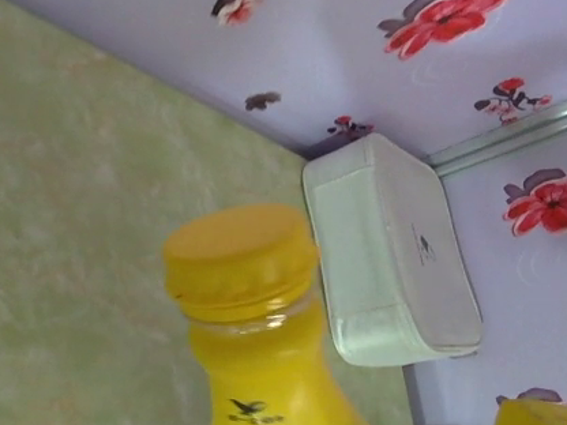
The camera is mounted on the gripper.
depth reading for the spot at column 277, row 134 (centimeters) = 65
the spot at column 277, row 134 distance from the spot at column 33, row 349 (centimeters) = 41
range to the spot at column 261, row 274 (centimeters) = 13
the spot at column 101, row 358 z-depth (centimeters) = 35
